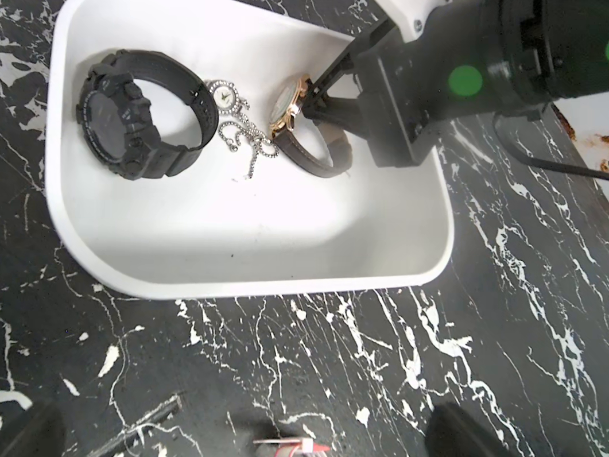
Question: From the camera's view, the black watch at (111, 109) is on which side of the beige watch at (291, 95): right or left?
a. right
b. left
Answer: b

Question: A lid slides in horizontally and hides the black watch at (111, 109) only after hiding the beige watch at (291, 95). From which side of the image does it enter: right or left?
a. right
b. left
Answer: a

